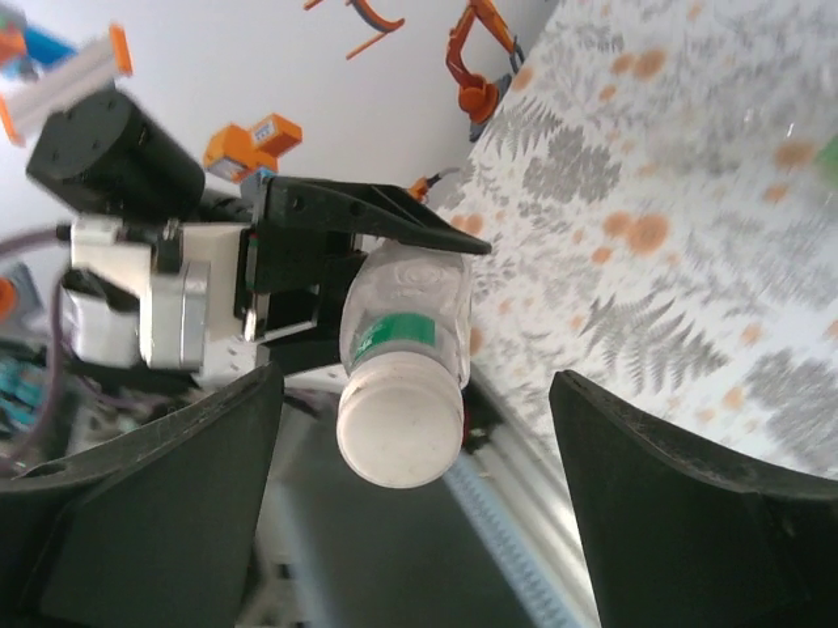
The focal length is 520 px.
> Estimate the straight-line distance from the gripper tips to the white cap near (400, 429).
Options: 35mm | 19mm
19mm
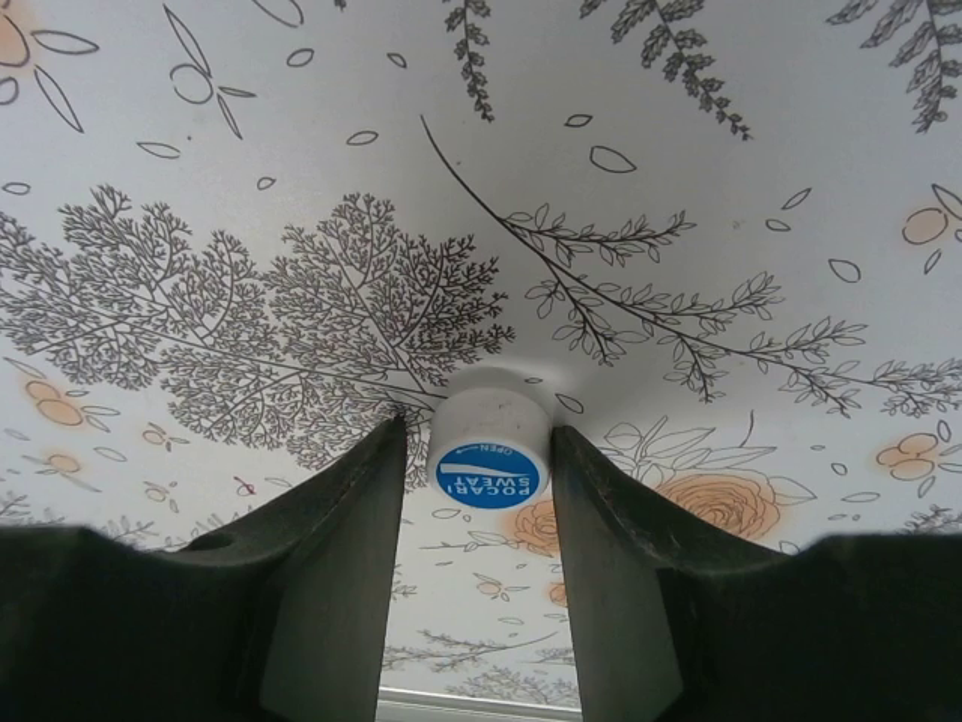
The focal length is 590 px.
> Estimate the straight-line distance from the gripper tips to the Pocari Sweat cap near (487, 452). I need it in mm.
16mm
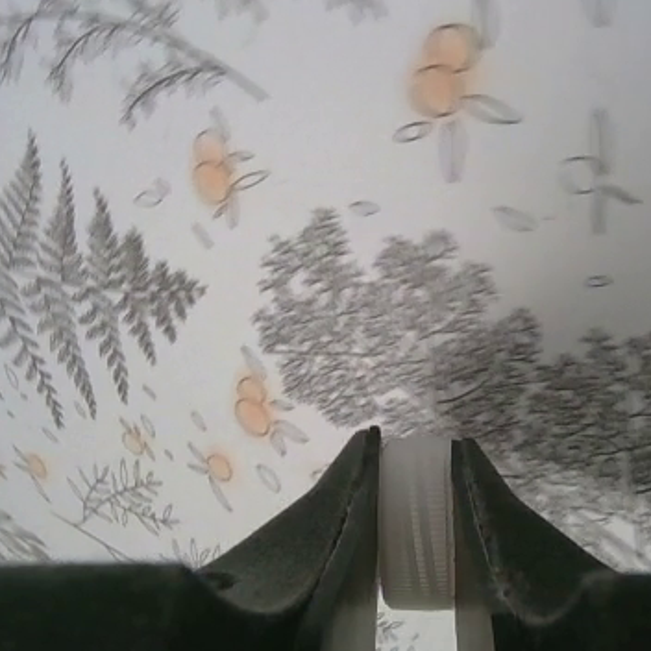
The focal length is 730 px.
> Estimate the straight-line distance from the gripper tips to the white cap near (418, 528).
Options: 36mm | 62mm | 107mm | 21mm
21mm
